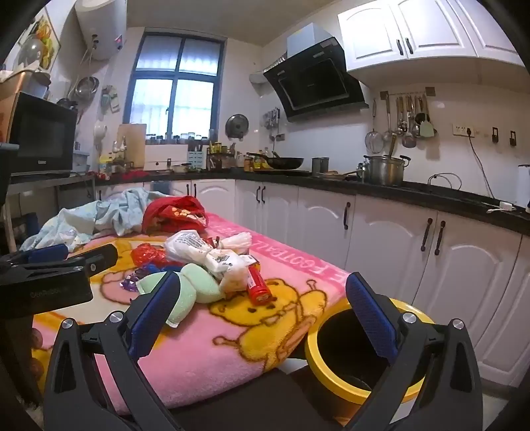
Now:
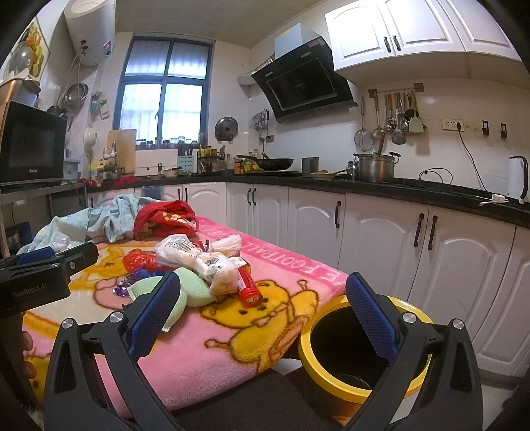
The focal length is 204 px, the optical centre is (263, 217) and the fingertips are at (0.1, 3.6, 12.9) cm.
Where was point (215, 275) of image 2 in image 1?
[226, 272]
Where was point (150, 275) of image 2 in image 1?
[159, 270]
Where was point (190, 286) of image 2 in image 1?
[200, 283]
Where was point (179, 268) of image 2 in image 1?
[189, 264]
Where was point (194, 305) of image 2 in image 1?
[203, 301]
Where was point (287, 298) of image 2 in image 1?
[296, 298]
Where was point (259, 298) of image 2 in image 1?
[268, 296]
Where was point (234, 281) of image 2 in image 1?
[244, 279]
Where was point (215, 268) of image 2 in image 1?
[225, 265]
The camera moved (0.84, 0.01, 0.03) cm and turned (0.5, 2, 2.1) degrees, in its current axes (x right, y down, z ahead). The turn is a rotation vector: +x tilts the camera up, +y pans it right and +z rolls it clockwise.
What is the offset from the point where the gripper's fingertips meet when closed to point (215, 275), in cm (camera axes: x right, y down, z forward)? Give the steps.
Match in image 1: (226, 272)
Lens distortion: small
Without the rotation = (226, 272) rotated by (-0.5, -2, -2.1) degrees = (221, 276)
Parallax in x = 221 - 215 = 6 px, too small to triangulate
Depth: about 28.5 cm
Right of the camera: about -6.9 cm
Down from the camera: about 8.4 cm
From the fingertips = (right, down, depth) - fingertips = (-6.9, 8.4, 28.5) - (0.1, 3.6, 12.9) = (-7.0, 4.8, 15.6) cm
Would closing now pinch that exact spot? no
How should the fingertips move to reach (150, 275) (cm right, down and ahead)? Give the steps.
Match in image 1: (159, 270)
Lens distortion: too large to triangulate
Depth: about 29.8 cm
Right of the camera: about -19.2 cm
Down from the camera: about 9.8 cm
From the fingertips = (right, down, depth) - fingertips = (-19.2, 9.8, 29.8) - (0.1, 3.6, 12.9) = (-19.3, 6.2, 16.9) cm
Would closing now pinch that exact spot? no
